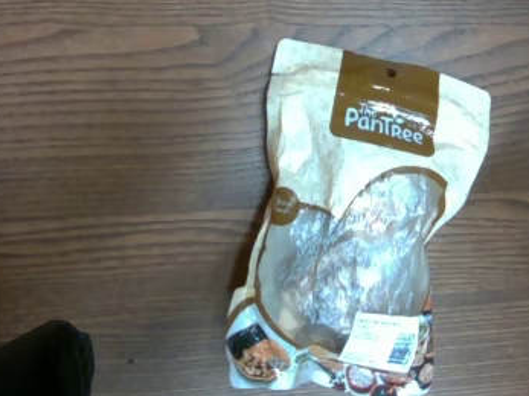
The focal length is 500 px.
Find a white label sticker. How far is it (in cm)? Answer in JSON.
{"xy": [383, 341], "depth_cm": 31.4}
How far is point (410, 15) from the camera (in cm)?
34.9
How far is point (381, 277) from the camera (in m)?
0.311
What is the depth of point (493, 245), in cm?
36.3
